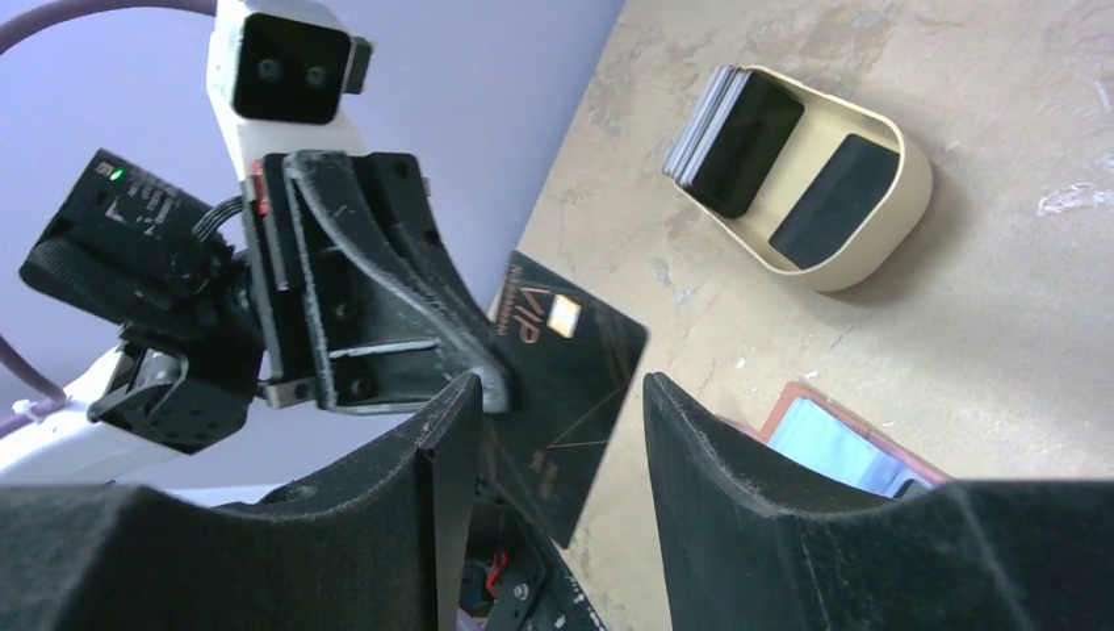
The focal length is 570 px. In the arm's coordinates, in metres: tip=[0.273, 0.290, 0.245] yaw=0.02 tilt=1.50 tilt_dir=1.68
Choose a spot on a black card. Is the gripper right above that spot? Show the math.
Black card: pixel (570, 342)
Going straight down, the gripper lands at: (620, 402)
Offset right in the image ≈ -0.008 m
Offset up in the image ≈ 0.019 m
Image right, in the arm's axes = (cos(yaw), sin(yaw)) = (cos(0.02), sin(0.02)) = (1.000, 0.020)
Image up, in the arm's axes = (-sin(yaw), cos(yaw)) = (-0.020, 1.000)
Move = offset right × image right + offset up × image up = -0.008 × (1.000, 0.020) + 0.019 × (-0.020, 1.000) = (-0.008, 0.019) m
Target = tip + move = (0.273, 0.290) + (-0.008, 0.019) = (0.265, 0.309) m
Length of the move = √((-0.008)² + 0.019²) = 0.021 m
Lined up (within 0.02 m)? 0.021 ≥ 0.02, so no
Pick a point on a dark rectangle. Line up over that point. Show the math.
Dark rectangle: pixel (853, 183)
Going straight down, the gripper lands at: (620, 402)
Offset right in the image ≈ 0.013 m
Offset up in the image ≈ 0.193 m
Image right, in the arm's axes = (cos(yaw), sin(yaw)) = (cos(0.02), sin(0.02)) = (1.000, 0.020)
Image up, in the arm's axes = (-sin(yaw), cos(yaw)) = (-0.020, 1.000)
Move = offset right × image right + offset up × image up = 0.013 × (1.000, 0.020) + 0.193 × (-0.020, 1.000) = (0.009, 0.193) m
Target = tip + move = (0.273, 0.290) + (0.009, 0.193) = (0.282, 0.483) m
Length of the move = √(0.009² + 0.193²) = 0.193 m
Lined up to begin with (within 0.02 m)? 0.193 ≥ 0.02, so no
